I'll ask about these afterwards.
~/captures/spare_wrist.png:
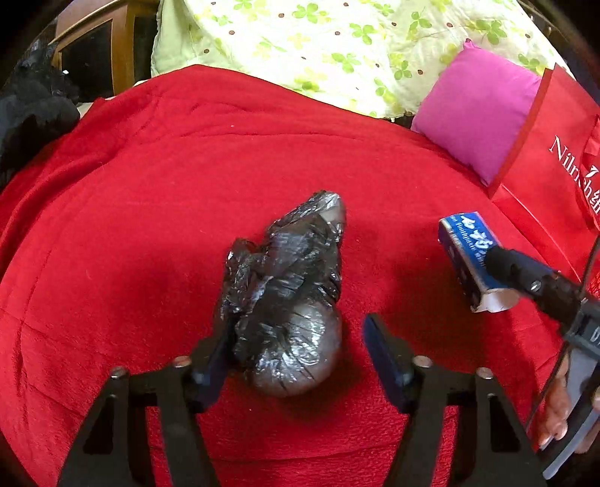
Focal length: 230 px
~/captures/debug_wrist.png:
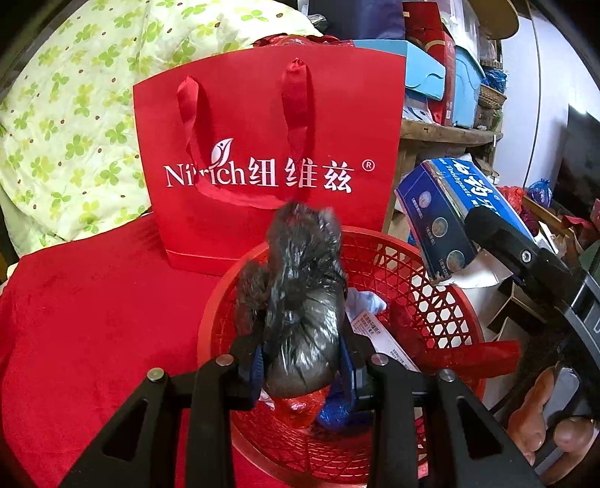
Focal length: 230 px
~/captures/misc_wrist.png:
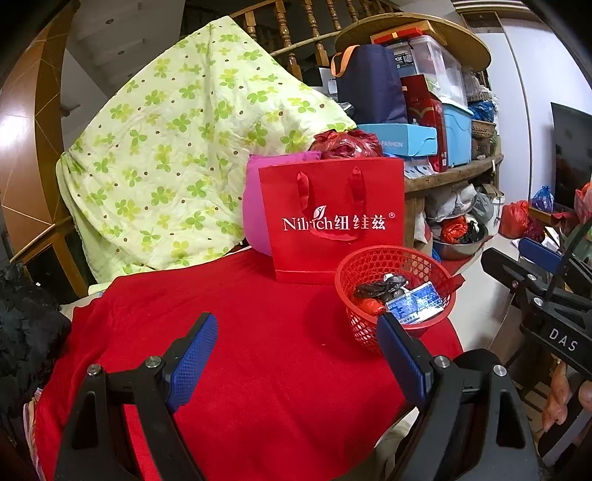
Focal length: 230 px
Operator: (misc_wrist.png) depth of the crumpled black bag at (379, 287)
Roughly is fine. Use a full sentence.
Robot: In camera coordinates, the crumpled black bag at (379, 287) has a depth of 41 centimetres.
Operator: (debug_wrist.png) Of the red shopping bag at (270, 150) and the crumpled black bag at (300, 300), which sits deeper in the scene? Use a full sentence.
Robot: Ranking the red shopping bag at (270, 150) and the crumpled black bag at (300, 300) by depth, the farther comes out as the red shopping bag.
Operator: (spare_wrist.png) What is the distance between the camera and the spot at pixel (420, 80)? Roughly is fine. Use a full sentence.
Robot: Seen from the camera, the spot at pixel (420, 80) lies at a depth of 49 centimetres.
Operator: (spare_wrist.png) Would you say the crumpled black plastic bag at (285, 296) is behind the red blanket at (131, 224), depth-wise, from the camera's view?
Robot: No
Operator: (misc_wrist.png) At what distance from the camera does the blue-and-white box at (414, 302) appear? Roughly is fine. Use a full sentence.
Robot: The estimated depth of the blue-and-white box at (414, 302) from the camera is 33 centimetres.
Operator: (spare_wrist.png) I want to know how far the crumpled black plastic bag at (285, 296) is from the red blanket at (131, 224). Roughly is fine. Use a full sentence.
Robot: distance from the crumpled black plastic bag at (285, 296) to the red blanket at (131, 224) is roughly 16 centimetres
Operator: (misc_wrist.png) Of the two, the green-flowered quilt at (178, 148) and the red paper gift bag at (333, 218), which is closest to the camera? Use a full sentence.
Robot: Of the green-flowered quilt at (178, 148) and the red paper gift bag at (333, 218), the camera is closer to the red paper gift bag.
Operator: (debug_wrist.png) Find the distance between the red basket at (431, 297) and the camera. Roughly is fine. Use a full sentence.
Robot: In camera coordinates, the red basket at (431, 297) has a depth of 21 centimetres.
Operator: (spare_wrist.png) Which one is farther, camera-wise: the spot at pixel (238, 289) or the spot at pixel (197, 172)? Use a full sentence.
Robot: Given the spot at pixel (238, 289) and the spot at pixel (197, 172), the farther one from the lens is the spot at pixel (197, 172).
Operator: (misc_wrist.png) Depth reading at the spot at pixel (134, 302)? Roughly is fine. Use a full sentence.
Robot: In camera coordinates, the spot at pixel (134, 302) has a depth of 64 centimetres.
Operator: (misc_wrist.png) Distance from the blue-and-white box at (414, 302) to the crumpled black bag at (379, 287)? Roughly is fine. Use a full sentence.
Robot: The straight-line distance between the crumpled black bag at (379, 287) and the blue-and-white box at (414, 302) is 9 centimetres.
